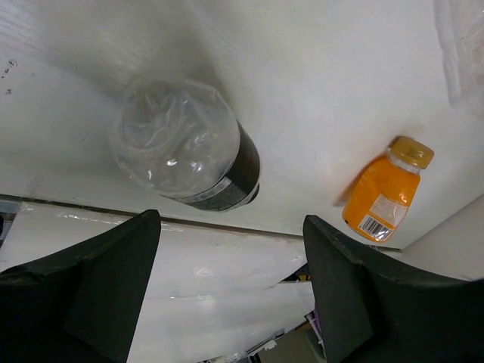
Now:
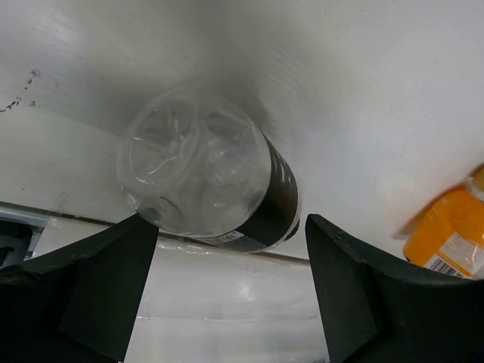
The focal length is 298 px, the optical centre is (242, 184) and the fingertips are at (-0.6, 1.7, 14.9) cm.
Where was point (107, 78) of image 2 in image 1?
[80, 67]
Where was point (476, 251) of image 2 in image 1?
[396, 207]
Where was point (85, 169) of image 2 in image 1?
[59, 153]
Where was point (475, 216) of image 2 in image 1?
[394, 179]
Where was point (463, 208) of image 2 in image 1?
[385, 173]
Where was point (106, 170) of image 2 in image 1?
[78, 154]
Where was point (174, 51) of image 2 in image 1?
[141, 43]
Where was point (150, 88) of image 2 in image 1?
[121, 76]
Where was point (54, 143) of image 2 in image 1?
[29, 129]
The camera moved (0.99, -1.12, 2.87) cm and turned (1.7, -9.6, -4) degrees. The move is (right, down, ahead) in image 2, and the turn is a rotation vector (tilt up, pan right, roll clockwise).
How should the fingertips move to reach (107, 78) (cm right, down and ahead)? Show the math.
Same point in image 1: (80, 67)
Lens distortion: small
With the camera's turn undone = (80, 67) rotated by (-1.7, 9.6, 4) degrees = (148, 76)
Disparity in x = 148 - 107 = 41 px
Pixels from centre = 148 - 242 = -94 px
Depth = (focal length * move right - pixels from centre * move ahead) / disparity = (298 * 0.99 - (-94) * 2.87) / 41 = (295.02 - (-269.78)) / 41 = 564.8 / 41 = 13.8 cm
Right of the camera = (x - centre x) * depth / focal length = (107 - 242) * 13.8 / 298 = -6.3 cm
Down from the camera = (y - centre y) * depth / focal length = (78 - 184) * 13.8 / 298 = -4.9 cm
Offset = (right, down, depth) - fingertips = (-6.3, -4.9, 13.8) - (-0.6, 1.7, 14.9) = (-5.7, -6.6, -1.1) cm
Would the fingertips close on that exact spot? no
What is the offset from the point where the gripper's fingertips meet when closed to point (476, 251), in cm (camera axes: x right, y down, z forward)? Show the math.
Same point in image 1: (396, 207)
Lens distortion: small
With the camera's turn undone = (396, 207) rotated by (-1.7, 9.6, 4) degrees = (464, 233)
Disparity in y = 233 - 251 = -18 px
Pixels from centre = 233 - 184 = 49 px
Depth = (focal length * move down - pixels from centre * move ahead) / disparity = (298 * (-1.12) - 49 * 2.87) / (-18) = (-333.76 - 140.63) / (-18) = -474.39 / (-18) = 26.4 cm
Right of the camera: about 21.0 cm
Down from the camera: about 6.0 cm
Offset = (right, down, depth) - fingertips = (21.0, 6.0, 26.4) - (-0.6, 1.7, 14.9) = (21.6, 4.3, 11.5) cm
Would the fingertips close on that exact spot? no
